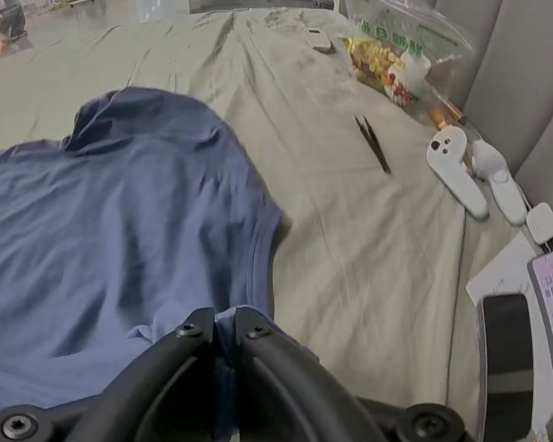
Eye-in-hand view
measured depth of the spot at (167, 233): 25.8 centimeters
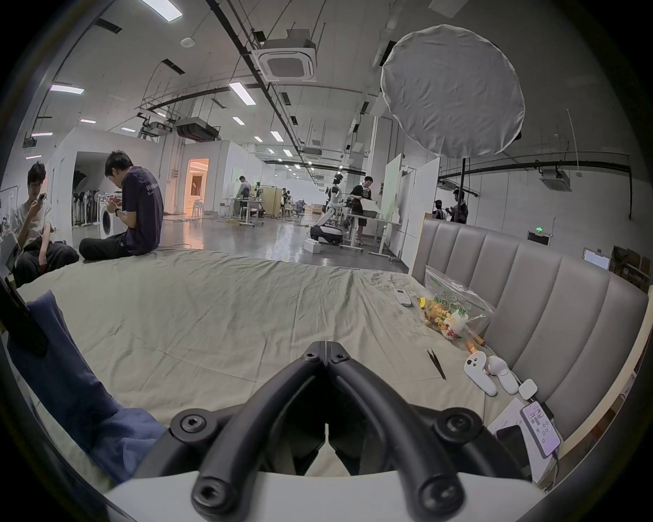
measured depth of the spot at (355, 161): 657.5 centimeters
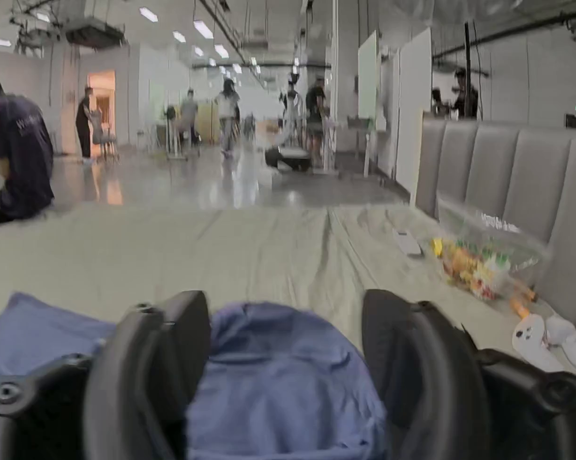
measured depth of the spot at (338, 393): 30.3 centimeters
